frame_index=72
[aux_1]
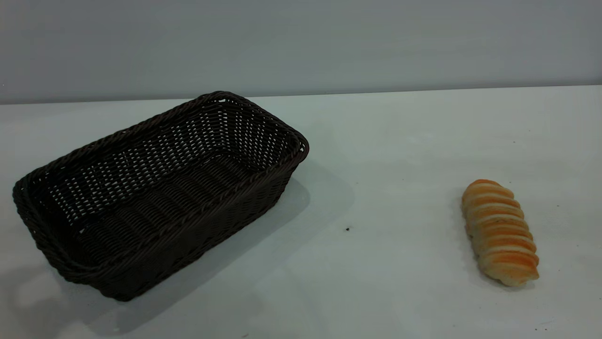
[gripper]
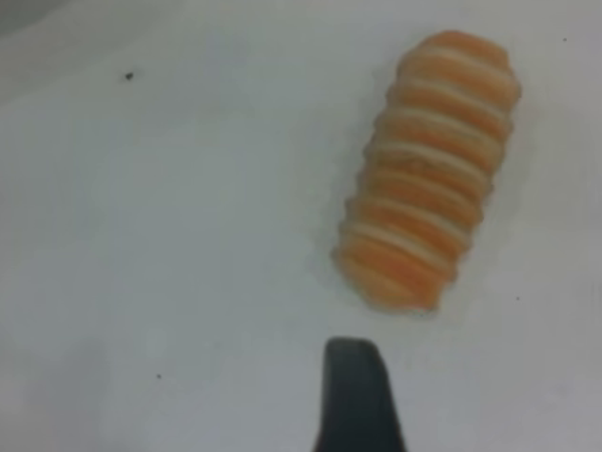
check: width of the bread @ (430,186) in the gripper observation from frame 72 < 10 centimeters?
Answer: Yep
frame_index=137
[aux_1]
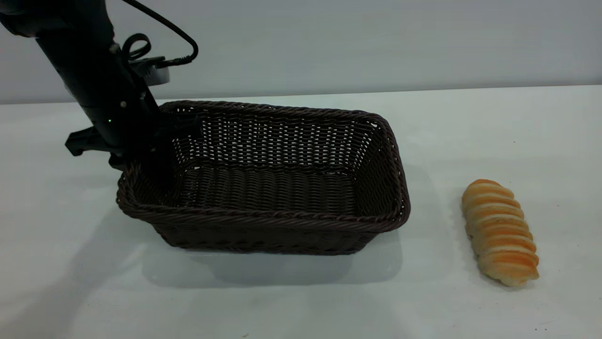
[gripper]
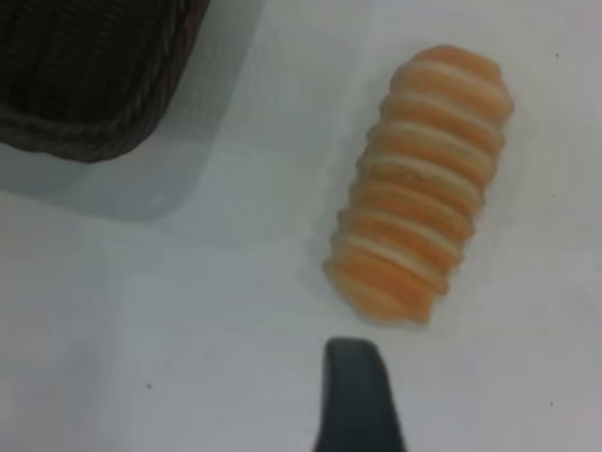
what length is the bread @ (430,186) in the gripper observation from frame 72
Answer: 14.7 centimeters
